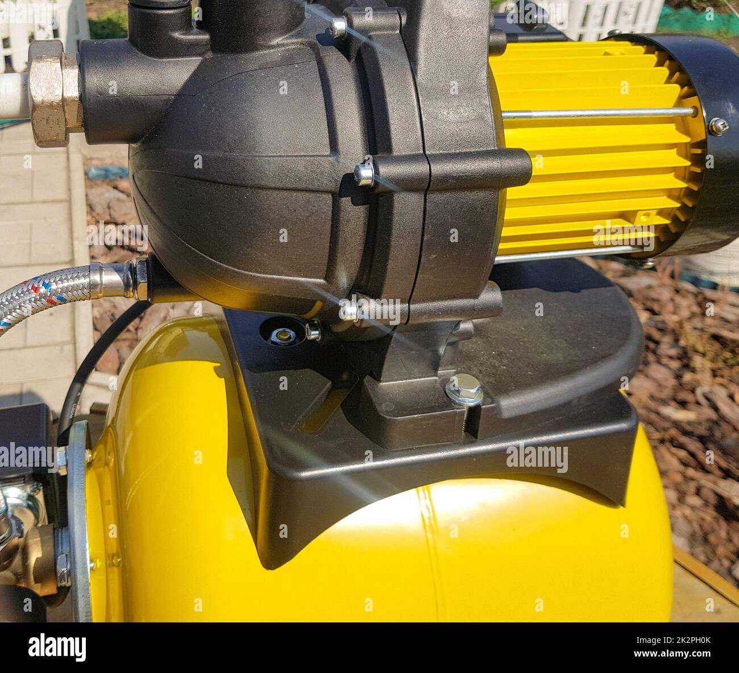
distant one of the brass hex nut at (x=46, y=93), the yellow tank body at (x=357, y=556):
The yellow tank body
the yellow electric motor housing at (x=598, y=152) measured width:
116 millimeters
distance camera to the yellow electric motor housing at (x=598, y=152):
630 millimeters
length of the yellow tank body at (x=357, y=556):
341 millimeters
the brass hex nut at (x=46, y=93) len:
51 millimeters
